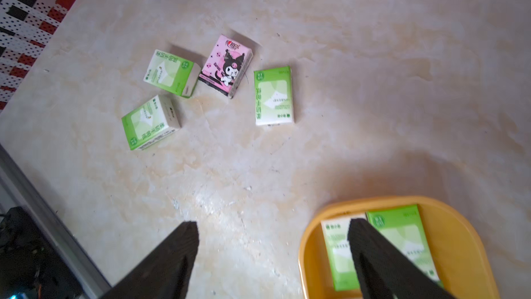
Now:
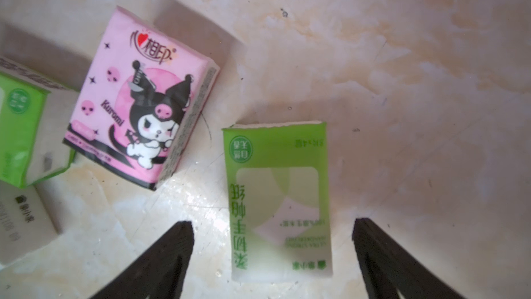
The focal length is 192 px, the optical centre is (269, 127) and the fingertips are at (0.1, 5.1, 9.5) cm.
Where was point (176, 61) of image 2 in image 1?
[239, 49]
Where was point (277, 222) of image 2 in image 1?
[272, 100]
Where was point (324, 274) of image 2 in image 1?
[289, 119]
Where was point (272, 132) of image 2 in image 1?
[271, 70]
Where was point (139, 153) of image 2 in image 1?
[224, 80]
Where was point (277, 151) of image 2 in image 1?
[272, 75]
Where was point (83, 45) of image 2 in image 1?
[200, 51]
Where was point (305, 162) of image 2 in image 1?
[282, 78]
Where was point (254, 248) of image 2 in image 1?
[263, 110]
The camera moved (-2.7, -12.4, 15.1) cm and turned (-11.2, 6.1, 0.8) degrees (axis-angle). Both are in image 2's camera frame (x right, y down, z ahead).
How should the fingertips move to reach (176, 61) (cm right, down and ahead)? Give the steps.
Same point in image 1: (239, 49)
Lens distortion: small, but non-square pixels can throw off triangulation
Depth by eye ~ 9.1 cm
Right of the camera ~ -4.5 cm
Down from the camera ~ -2.9 cm
Offset = (right, down, depth) - fingertips = (-4.5, -2.9, 9.1) - (0.1, 5.1, 9.5) = (-4.6, -8.0, -0.4) cm
Between the fingers? no
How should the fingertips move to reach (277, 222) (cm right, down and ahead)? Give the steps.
Same point in image 1: (272, 100)
Lens distortion: small
Corrected for the turn = (272, 100) rotated by (11.2, -6.1, -0.8) degrees = (250, 60)
Parallax in y = 60 - 222 = -162 px
Pixels from centre = 60 - 127 = -67 px
Depth = (focal length * move down - pixels from centre * move ahead) / parallax = (192 * (-12.4) - (-67) * 15.1) / (-162) = (-2380.8 - (-1011.7)) / (-162) = -1369.1 / (-162) = 8.5 cm
Right of the camera ~ 0.3 cm
Down from the camera ~ 3.9 cm
Offset = (right, down, depth) - fingertips = (0.3, 3.9, 8.5) - (0.1, 5.1, 9.5) = (0.2, -1.2, -1.0) cm
Between the fingers? maybe
